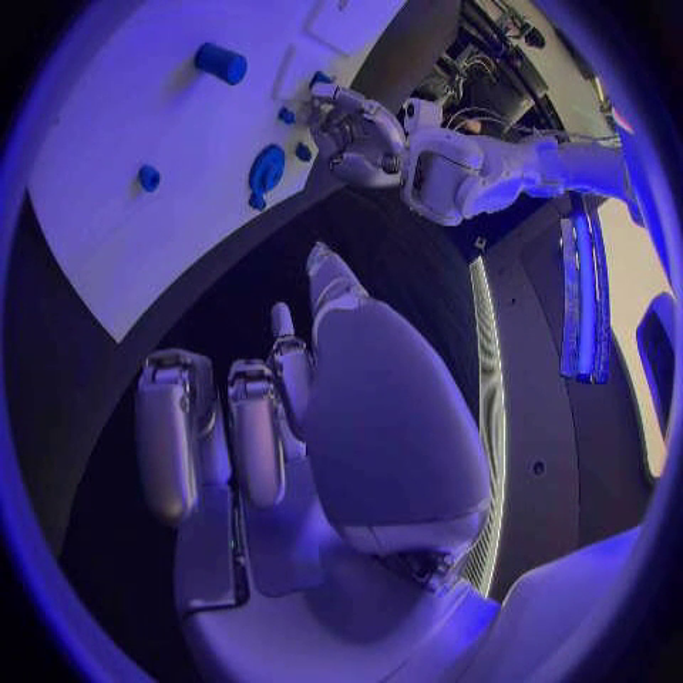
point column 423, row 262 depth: 150 centimeters
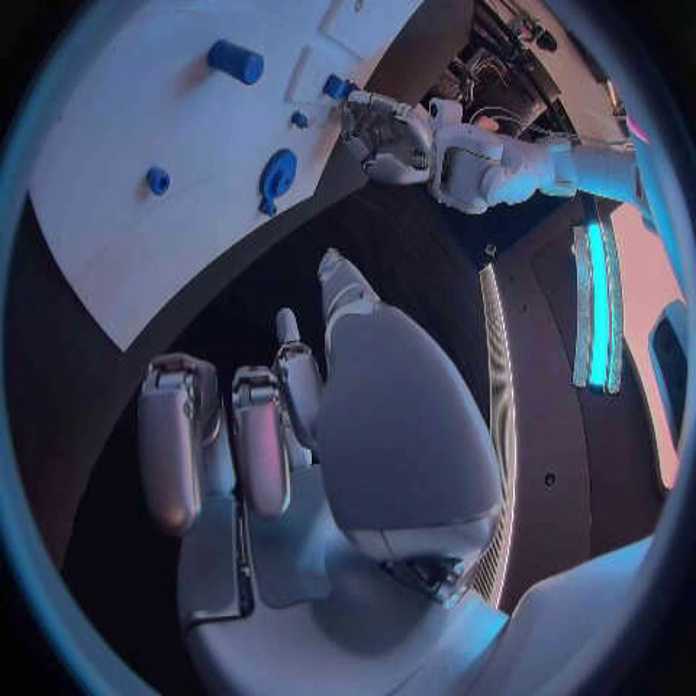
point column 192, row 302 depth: 24 centimeters
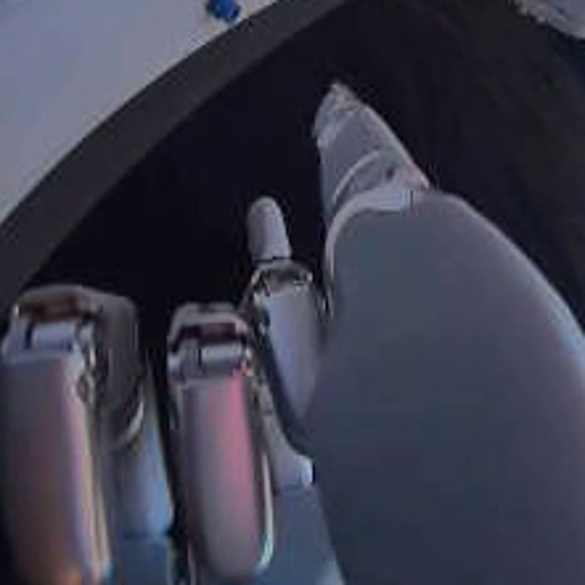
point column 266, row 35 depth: 40 centimeters
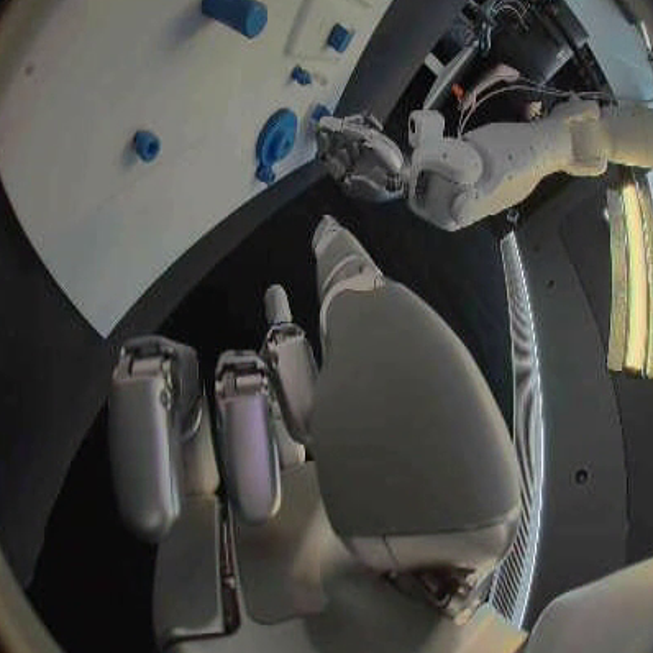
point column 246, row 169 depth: 23 centimeters
